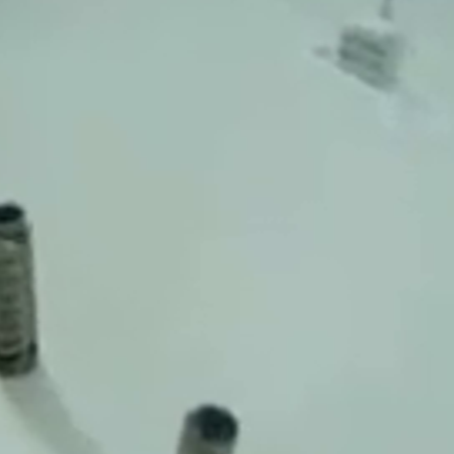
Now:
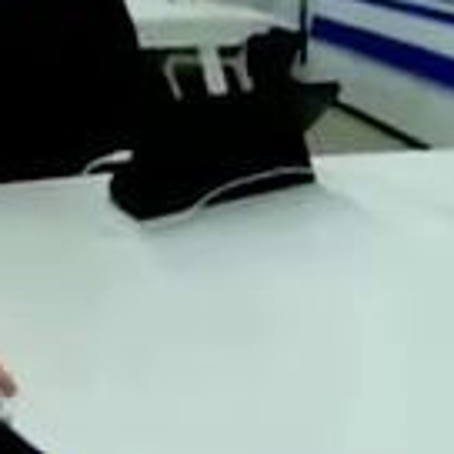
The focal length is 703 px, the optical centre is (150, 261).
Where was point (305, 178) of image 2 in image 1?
out of view
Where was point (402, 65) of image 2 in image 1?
out of view
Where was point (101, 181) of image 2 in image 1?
out of view
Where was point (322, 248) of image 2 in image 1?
out of view
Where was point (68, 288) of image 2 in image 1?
out of view
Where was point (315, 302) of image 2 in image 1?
out of view
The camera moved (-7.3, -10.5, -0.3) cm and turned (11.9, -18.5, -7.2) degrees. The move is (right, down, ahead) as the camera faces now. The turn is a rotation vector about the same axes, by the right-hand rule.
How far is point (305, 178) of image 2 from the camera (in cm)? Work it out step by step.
In image 1: out of view, so can't triangulate
Depth ≈ 74.7 cm
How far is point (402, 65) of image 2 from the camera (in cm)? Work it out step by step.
In image 1: out of view, so can't triangulate
Depth ≈ 336.4 cm
